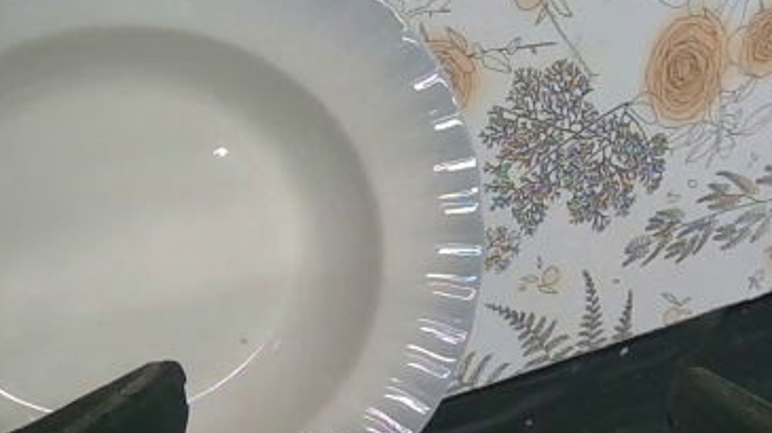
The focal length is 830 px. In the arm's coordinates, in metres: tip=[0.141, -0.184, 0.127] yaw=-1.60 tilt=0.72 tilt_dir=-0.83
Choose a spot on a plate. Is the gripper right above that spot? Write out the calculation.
Plate: at (100, 129)
Where the gripper would land: (233, 227)
Error right in the picture ≈ -0.032 m
Error up in the picture ≈ 0.031 m
Picture right, in the arm's axes = (cos(yaw), sin(yaw)) = (cos(-1.60), sin(-1.60)) = (-0.029, -1.000)
Picture up, in the arm's axes = (-sin(yaw), cos(yaw)) = (1.000, -0.029)
Move = error right × picture right + error up × picture up = -0.032 × (-0.029, -1.000) + 0.031 × (1.000, -0.029) = (0.032, 0.031) m
Target = tip + move = (0.141, -0.184) + (0.032, 0.031) = (0.173, -0.153) m
Length of the move = √(0.032² + 0.031²) = 0.045 m
Lined up (within 0.02 m)? 0.045 ≥ 0.02, so no
